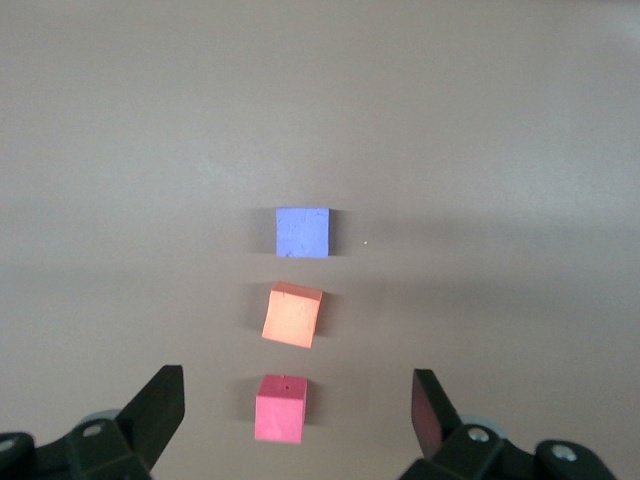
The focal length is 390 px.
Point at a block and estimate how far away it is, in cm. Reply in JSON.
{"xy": [281, 400], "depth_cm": 48.3}
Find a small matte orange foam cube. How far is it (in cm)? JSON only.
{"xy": [294, 304], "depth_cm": 47.0}
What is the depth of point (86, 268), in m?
0.529
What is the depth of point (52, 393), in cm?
55.2
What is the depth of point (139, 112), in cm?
50.2
